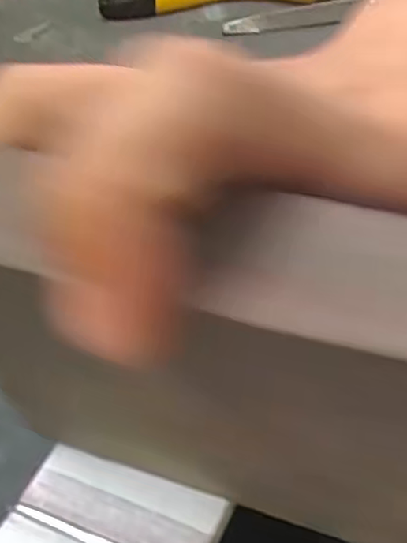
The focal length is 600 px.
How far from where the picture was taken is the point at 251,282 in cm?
8.4

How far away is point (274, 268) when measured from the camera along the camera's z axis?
0.281ft

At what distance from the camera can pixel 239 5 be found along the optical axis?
451mm

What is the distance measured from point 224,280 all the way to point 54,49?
0.362 metres

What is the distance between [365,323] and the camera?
77 mm

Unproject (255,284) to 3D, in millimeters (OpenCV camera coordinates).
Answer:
(7, 2, 84)

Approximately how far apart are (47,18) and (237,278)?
0.402m

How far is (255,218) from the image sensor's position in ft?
0.296

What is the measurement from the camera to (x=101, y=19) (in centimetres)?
43.1

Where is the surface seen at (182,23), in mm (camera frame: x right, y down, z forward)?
(-14, -172, 425)

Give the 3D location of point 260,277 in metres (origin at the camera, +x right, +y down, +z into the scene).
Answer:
(0.008, 0.001, 0.085)

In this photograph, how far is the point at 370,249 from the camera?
3.37 inches

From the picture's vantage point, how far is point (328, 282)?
8.3cm

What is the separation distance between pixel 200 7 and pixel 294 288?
402 millimetres

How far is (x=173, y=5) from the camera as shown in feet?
1.408
